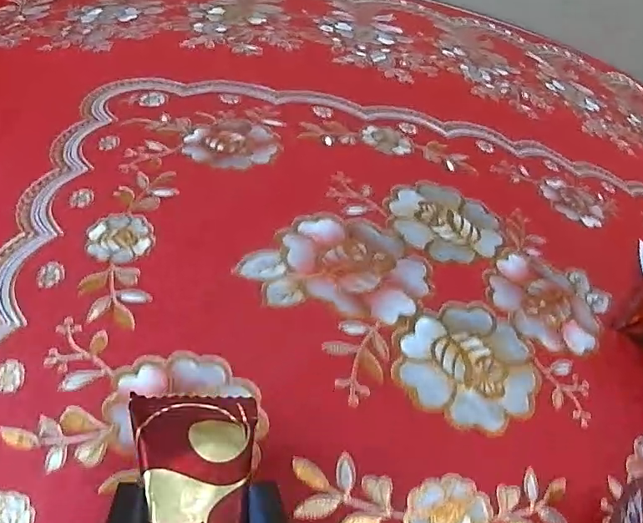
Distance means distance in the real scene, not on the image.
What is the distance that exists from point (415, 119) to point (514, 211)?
3.31 inches

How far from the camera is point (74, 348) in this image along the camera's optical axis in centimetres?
15.1

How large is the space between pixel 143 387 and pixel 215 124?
15.5 cm

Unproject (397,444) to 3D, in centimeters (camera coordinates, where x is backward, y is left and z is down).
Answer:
(-15.3, -2.5, 5.6)

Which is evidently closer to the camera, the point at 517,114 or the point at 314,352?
the point at 314,352

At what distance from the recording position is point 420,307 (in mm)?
195

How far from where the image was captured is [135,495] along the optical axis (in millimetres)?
98

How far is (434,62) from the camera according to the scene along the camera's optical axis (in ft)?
1.255

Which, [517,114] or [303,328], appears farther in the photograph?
[517,114]

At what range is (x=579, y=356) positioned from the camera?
199 millimetres

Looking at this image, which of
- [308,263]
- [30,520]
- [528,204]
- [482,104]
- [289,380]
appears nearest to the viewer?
[30,520]

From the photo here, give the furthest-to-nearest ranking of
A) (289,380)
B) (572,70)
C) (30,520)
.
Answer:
1. (572,70)
2. (289,380)
3. (30,520)

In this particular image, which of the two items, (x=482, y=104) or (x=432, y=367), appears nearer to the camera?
(x=432, y=367)

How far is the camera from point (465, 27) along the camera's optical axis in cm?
48.3

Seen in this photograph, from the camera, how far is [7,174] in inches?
8.15

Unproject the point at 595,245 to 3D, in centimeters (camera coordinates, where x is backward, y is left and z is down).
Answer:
(-26.0, -15.5, -1.6)

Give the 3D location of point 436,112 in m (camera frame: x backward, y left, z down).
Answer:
(-0.316, -0.076, -0.096)

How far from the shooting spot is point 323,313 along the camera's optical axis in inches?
7.18

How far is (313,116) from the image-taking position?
27.9cm

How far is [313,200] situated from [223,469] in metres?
0.138

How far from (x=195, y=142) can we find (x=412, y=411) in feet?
0.528

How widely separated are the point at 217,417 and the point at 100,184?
134 millimetres

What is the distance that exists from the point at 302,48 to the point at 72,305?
26.3 centimetres
